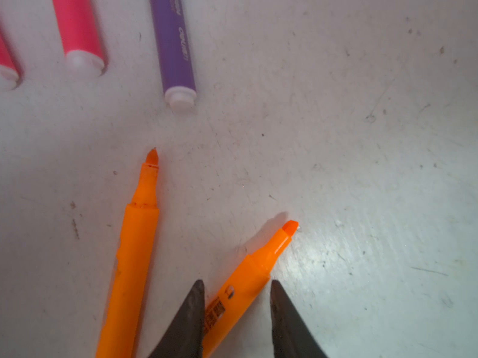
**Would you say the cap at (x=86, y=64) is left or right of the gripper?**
Left

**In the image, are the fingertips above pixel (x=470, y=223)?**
No

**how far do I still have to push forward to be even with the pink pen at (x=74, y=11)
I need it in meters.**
0.056 m

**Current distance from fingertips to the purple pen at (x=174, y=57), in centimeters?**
10.9 cm

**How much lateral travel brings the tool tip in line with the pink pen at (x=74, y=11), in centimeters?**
Left: 7.6 cm

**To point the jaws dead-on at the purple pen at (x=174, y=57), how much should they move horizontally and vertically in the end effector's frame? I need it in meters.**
Left: 0.029 m and up: 0.093 m

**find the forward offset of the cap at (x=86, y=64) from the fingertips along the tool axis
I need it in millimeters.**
45 mm

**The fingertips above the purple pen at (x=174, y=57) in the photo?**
No

